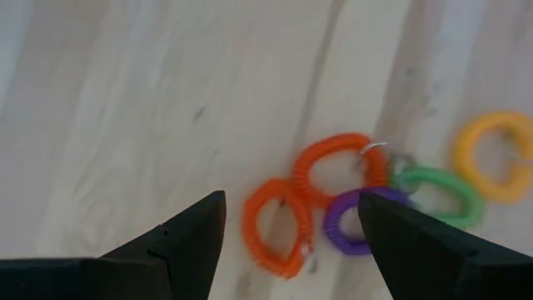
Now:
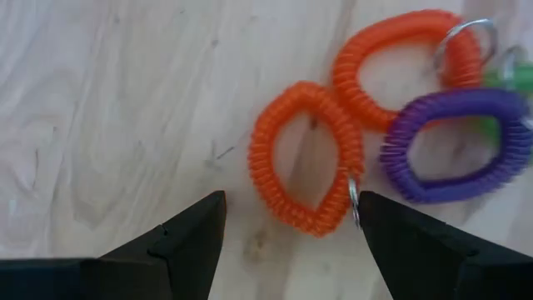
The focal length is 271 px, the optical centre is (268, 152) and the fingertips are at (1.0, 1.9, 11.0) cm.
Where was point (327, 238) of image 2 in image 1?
[292, 281]
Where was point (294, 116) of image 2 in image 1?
[269, 200]
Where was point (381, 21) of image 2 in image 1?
[322, 139]
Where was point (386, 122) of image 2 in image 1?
[327, 204]
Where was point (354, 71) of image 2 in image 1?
[305, 173]
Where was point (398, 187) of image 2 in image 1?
[336, 245]
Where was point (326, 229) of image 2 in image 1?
[292, 274]
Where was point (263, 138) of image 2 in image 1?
[249, 214]
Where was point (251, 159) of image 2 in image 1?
[242, 227]
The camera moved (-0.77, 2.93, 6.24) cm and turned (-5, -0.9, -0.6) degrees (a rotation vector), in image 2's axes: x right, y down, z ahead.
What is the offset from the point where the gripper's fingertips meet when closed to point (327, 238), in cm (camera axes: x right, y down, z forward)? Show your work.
Same point in image 1: (292, 281)
Lens distortion: small
Without the rotation = (292, 281) rotated by (5, 0.9, 0.6) degrees = (294, 253)
Parallax in x = 294 - 327 = -33 px
Pixels from centre = 294 - 268 = 26 px
Depth = (focal length × move right - pixels from centre × move ahead) / parallax = (271 × (-0.77) - 26 × 6.24) / (-33) = (-208.67 - 162.24) / (-33) = -370.91 / (-33) = 11.2 cm
Right of the camera = (x - centre x) × depth / focal length = (327 - 268) × 11.2 / 271 = 2.4 cm
Down from the camera = (y - centre y) × depth / focal length = (238 - 152) × 11.2 / 271 = 3.6 cm
Offset = (right, down, depth) - fingertips = (2.4, 3.6, 11.2) - (1.0, 1.9, 11.0) = (1.4, 1.7, 0.2) cm
Between the fingers? maybe
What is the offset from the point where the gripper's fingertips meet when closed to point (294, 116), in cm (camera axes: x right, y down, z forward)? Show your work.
Same point in image 1: (269, 200)
Lens distortion: small
Without the rotation = (269, 200) rotated by (5, 0.9, 0.6) degrees = (273, 176)
Parallax in y = 176 - 116 = 60 px
Pixels from centre = 176 - 152 = 24 px
Depth = (focal length × move down - pixels from centre × move ahead) / parallax = (271 × 2.93 - 24 × 6.24) / 60 = (794.03 - 149.76) / 60 = 644.27 / 60 = 10.7 cm
Right of the camera = (x - centre x) × depth / focal length = (294 - 268) × 10.7 / 271 = 1.0 cm
Down from the camera = (y - centre y) × depth / focal length = (116 - 152) × 10.7 / 271 = -1.4 cm
Offset = (right, down, depth) - fingertips = (1.0, -1.4, 10.7) - (1.0, 1.9, 11.0) = (0.0, -3.3, -0.3) cm
Between the fingers? no
